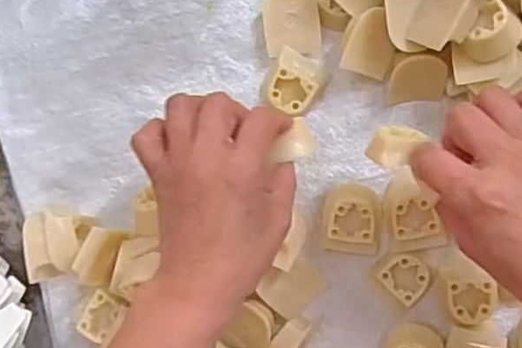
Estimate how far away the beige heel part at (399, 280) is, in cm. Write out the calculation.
Endpoints: (383, 257), (422, 297)
Physical span ≈ 3.9 cm
Span in the image = √((422 − 383)² + (297 − 257)²) = 56 px
Focal length ≈ 590 px
Distance from the camera = focal length × physical span ÷ span in the image = 590 × 3.9 ÷ 56 = 41.1 cm
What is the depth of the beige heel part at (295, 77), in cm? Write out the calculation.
Endpoints: (310, 57), (283, 112)
Physical span ≈ 4.4 cm
Span in the image = √((310 − 283)² + (112 − 57)²) = 61 px
Distance from the camera = focal length × physical span ÷ span in the image = 590 × 4.4 ÷ 61 = 42.6 cm
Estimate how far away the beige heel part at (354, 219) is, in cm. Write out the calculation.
Endpoints: (352, 183), (352, 253)
Physical span ≈ 4.9 cm
Span in the image = 253 − 183 = 70 px
Distance from the camera = focal length × physical span ÷ span in the image = 590 × 4.9 ÷ 70 = 41.3 cm
